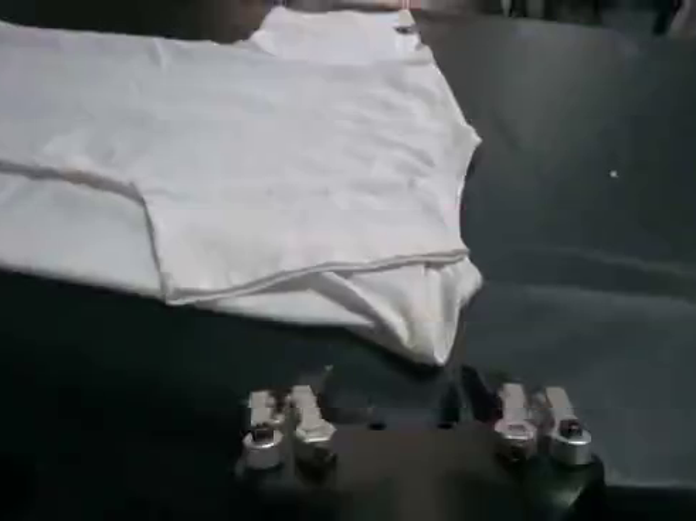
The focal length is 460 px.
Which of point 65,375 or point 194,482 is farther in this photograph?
point 65,375

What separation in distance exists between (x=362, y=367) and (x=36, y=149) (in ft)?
1.043

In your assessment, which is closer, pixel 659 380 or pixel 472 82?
pixel 659 380

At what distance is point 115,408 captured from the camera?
23.7 cm

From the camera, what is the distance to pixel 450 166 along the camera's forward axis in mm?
360

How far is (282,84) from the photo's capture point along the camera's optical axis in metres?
0.462

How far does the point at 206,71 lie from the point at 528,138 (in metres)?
0.322

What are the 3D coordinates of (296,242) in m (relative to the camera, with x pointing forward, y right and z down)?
(0.298, -0.032, -0.011)

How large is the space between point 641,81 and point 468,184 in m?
0.279

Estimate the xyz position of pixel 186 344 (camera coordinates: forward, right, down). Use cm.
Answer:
(26.1, -8.9, 4.7)

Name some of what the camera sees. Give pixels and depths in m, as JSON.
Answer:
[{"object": "loose point", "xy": [418, 319], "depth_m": 0.252}]

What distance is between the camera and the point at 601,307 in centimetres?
26.7

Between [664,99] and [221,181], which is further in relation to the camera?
[664,99]

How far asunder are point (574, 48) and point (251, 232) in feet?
1.500

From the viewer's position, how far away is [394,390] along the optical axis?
237mm

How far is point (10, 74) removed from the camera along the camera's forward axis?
1.563 feet

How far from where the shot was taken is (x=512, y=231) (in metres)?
0.316

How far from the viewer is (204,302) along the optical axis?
27.9cm
